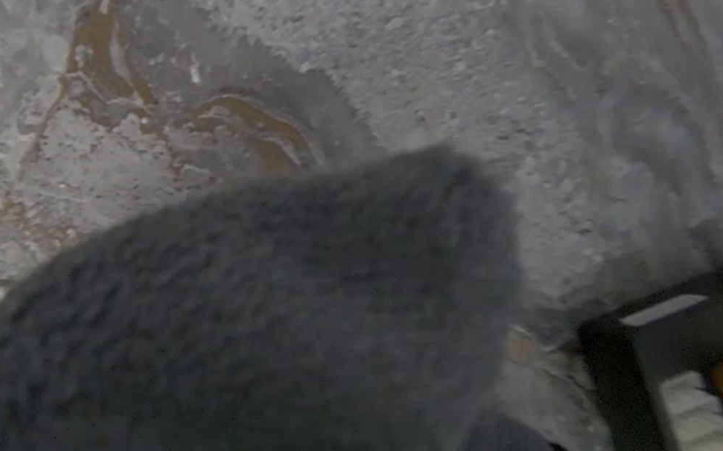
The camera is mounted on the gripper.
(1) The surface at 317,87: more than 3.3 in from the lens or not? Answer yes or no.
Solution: yes
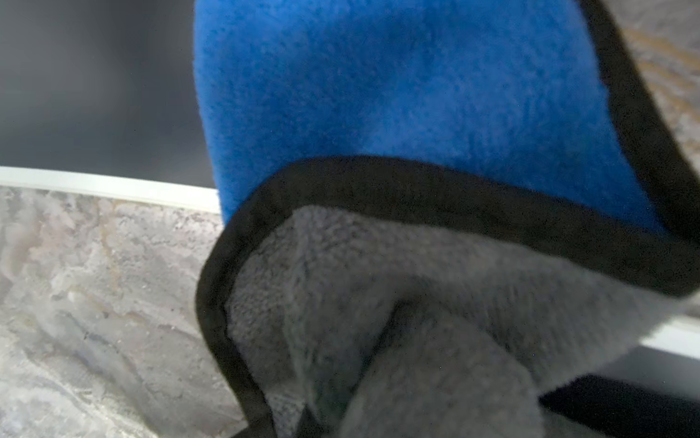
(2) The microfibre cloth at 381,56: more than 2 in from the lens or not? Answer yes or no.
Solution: yes
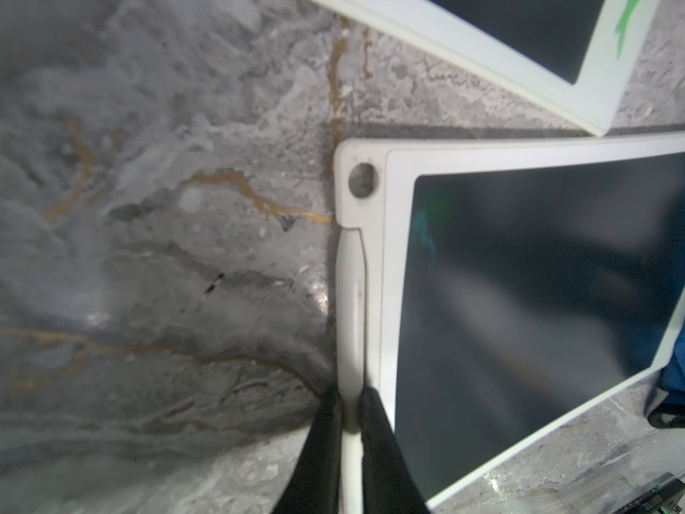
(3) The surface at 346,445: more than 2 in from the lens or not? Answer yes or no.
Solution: yes
